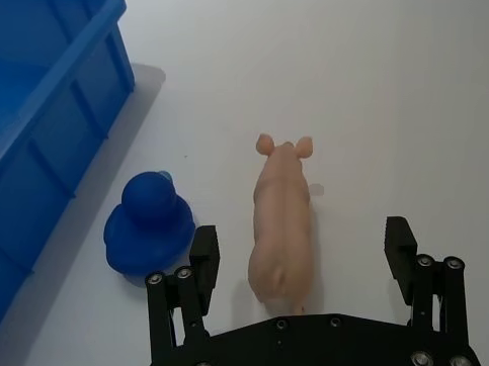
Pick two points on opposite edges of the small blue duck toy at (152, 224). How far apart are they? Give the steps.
Physical span ~ 4.9 cm
Edge pixels: (125, 275), (174, 185)
Apparent span = sqrt((174 - 125)**2 + (275 - 185)**2) = 102 px
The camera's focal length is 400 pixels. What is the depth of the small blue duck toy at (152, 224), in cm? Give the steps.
Depth = focal length * physical span / apparent span = 400 * 4.9 / 102 = 19.2 cm
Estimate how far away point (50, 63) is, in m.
0.30
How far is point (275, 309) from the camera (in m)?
0.20
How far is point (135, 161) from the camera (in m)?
0.26
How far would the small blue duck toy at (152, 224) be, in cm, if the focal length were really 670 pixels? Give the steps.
Depth = focal length * physical span / apparent span = 670 * 4.9 / 102 = 32.2 cm
